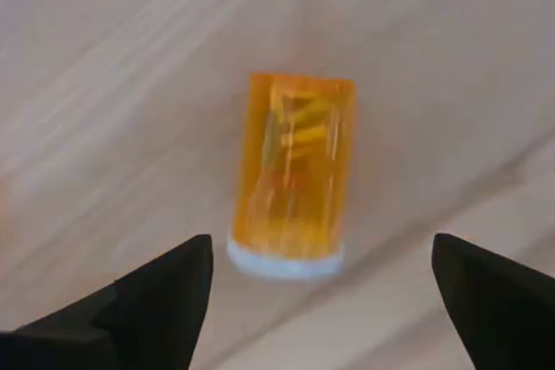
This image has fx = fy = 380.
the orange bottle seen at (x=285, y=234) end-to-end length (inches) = 3
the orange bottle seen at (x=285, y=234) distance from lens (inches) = 5
